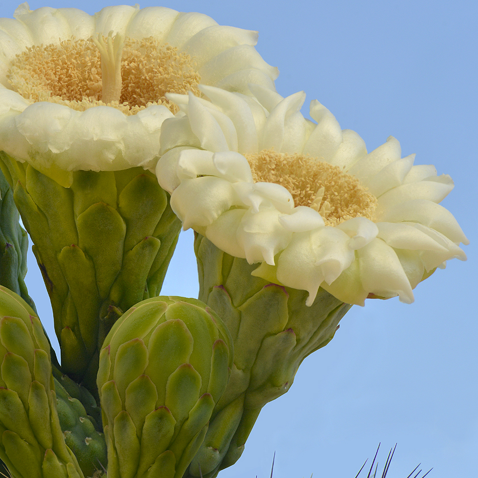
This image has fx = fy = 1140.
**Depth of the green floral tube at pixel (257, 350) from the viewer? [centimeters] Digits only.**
30.9

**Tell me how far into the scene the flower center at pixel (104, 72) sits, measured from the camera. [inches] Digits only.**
12.9

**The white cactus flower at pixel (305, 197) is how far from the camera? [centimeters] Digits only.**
30.2

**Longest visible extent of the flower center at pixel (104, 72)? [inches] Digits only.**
2.2

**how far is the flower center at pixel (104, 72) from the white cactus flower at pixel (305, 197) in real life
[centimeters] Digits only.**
6.9

